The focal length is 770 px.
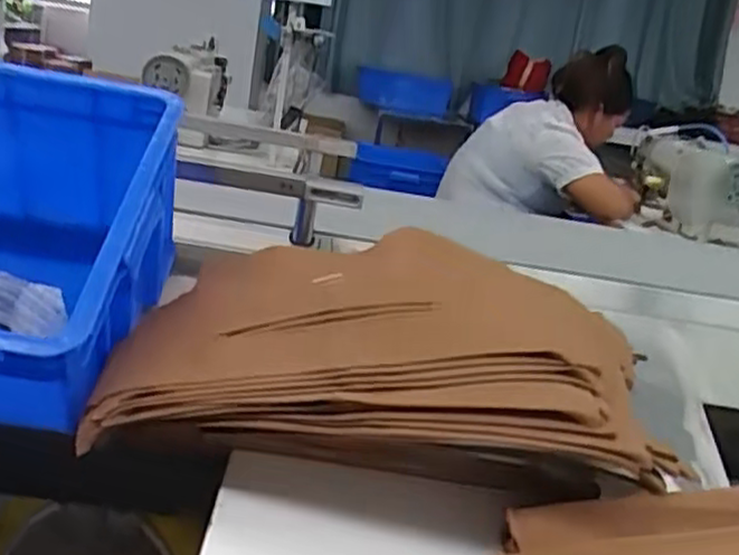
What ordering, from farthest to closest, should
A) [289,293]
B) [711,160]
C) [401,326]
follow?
[711,160] > [289,293] > [401,326]

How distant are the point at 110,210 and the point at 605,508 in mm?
585

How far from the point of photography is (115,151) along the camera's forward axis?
0.794 metres

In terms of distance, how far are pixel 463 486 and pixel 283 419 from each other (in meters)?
0.160

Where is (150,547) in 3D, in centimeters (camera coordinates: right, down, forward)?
(-21.8, 26.9, 76.3)

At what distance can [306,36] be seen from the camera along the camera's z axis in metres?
1.733

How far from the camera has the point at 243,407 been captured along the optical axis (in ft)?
1.739

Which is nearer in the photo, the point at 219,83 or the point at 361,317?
the point at 361,317

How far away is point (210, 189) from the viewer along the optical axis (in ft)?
3.040

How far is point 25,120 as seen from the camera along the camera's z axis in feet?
2.549

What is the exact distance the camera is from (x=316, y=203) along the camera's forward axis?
35.79 inches

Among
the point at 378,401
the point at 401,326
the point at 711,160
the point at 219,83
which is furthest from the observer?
the point at 219,83

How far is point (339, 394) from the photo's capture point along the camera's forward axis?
52.7 cm

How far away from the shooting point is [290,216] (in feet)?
3.061

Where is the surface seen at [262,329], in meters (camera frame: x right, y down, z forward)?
(-0.084, 0.041, 0.602)

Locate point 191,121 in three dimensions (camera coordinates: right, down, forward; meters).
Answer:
(-0.294, -0.258, 1.269)

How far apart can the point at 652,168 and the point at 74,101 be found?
5.720 feet

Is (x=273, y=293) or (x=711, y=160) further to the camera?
(x=711, y=160)

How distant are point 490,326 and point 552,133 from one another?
1.415 meters

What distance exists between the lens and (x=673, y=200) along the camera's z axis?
6.195ft

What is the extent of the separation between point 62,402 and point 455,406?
0.948ft

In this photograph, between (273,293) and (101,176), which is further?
(101,176)

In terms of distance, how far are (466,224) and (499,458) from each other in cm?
71.9
